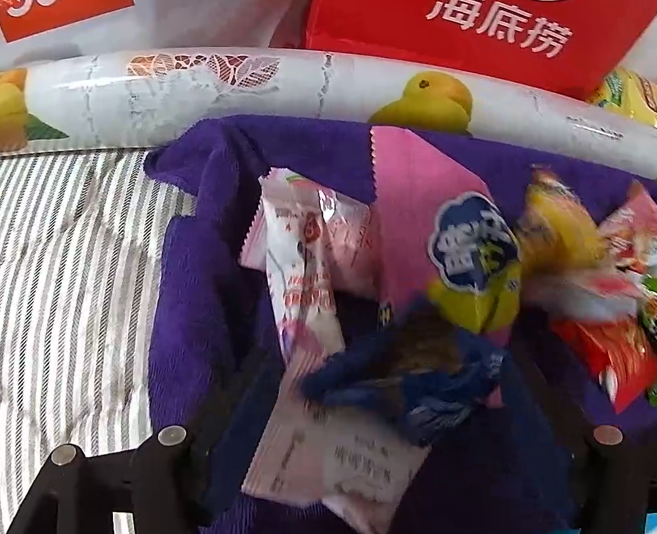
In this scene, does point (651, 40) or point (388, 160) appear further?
point (651, 40)

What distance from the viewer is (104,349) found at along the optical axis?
16.5 centimetres

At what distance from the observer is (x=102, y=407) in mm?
153

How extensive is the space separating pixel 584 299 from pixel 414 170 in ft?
0.363

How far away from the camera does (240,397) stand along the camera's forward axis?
0.298ft

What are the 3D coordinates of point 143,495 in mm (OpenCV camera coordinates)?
(-36, 42, 61)

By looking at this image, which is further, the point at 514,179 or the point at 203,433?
the point at 514,179

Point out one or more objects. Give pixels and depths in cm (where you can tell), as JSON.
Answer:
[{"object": "blue cloud label", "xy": [473, 245], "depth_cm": 13.3}, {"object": "flat white-and-pink sachet", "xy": [330, 476], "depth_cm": 12.0}, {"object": "crinkled dark-blue foil cookie packet", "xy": [415, 378], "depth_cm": 12.5}, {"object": "ribbed grey-and-white striped mattress cover", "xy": [25, 307]}, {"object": "plush purple towel", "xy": [201, 269], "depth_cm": 15.1}, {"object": "glossy pale-pink wrapped packet", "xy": [311, 241], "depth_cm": 15.6}]

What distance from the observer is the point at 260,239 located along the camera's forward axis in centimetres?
17.2

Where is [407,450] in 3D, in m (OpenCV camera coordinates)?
(0.027, 0.068, 0.135)

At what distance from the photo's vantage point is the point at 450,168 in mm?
144

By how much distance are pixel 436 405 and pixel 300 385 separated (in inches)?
1.83

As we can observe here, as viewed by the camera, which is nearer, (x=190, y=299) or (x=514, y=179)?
(x=190, y=299)

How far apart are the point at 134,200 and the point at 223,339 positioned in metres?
0.106

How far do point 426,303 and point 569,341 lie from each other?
0.112 meters

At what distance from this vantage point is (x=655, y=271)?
0.178 m

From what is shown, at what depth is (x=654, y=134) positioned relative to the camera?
221 mm

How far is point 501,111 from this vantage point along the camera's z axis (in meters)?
0.195
